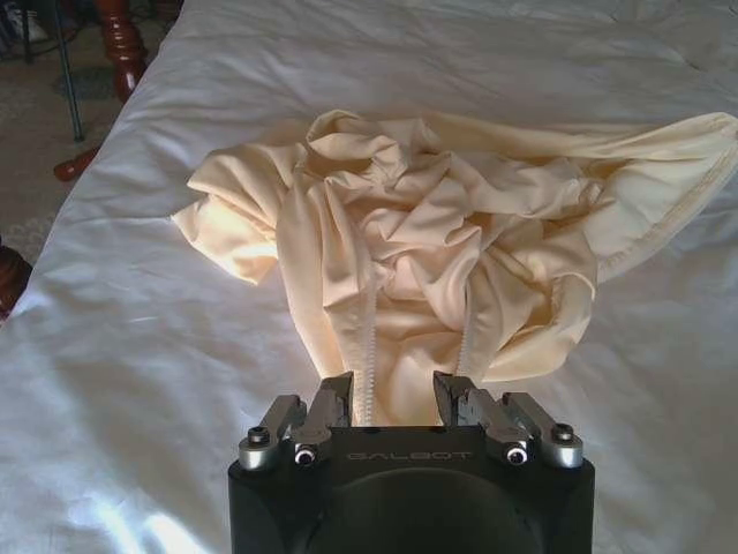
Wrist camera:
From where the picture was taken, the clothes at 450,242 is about 371 millimeters away.
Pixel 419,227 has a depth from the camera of 375 millimeters.
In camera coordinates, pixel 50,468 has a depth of 261 millimeters.
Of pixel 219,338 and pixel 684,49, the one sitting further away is pixel 684,49.
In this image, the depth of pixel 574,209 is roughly 453 millimeters.
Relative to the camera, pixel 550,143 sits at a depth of 518 millimeters.
